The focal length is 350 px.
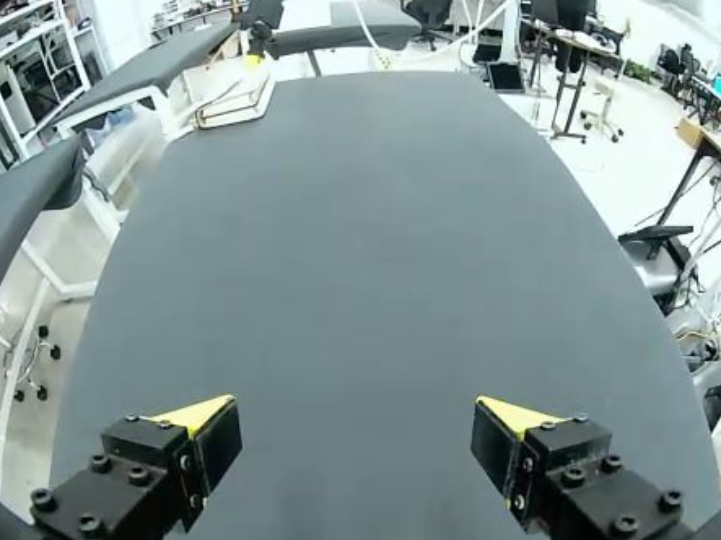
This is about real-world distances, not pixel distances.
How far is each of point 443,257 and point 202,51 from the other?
5.768 feet

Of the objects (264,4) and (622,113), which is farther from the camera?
(622,113)

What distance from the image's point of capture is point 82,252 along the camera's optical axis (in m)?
1.52

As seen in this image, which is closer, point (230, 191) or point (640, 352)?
point (640, 352)

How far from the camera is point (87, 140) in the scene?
1.24 m

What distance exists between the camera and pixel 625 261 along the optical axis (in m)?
0.34

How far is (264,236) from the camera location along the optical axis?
15.34 inches

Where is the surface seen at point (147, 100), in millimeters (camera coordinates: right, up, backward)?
(-934, 764, -1173)

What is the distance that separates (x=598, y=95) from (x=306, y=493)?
13.189 feet

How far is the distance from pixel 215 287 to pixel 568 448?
351mm

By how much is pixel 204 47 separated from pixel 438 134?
5.202 ft

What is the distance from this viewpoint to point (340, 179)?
45.1cm

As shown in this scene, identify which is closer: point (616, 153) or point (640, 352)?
point (640, 352)

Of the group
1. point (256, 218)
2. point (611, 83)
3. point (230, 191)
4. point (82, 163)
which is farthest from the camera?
point (611, 83)

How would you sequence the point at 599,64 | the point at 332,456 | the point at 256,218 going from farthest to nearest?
the point at 599,64, the point at 256,218, the point at 332,456

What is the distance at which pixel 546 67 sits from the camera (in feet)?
10.23

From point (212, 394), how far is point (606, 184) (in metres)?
2.28

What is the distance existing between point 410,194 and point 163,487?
1.348 ft

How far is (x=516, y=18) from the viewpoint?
1574 mm

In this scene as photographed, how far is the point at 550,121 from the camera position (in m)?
1.89

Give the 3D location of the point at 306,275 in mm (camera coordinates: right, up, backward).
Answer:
(-55, -6, -351)

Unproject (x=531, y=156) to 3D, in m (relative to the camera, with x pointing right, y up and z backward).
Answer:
(0.275, 0.184, -0.486)

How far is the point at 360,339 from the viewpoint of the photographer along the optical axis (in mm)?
302
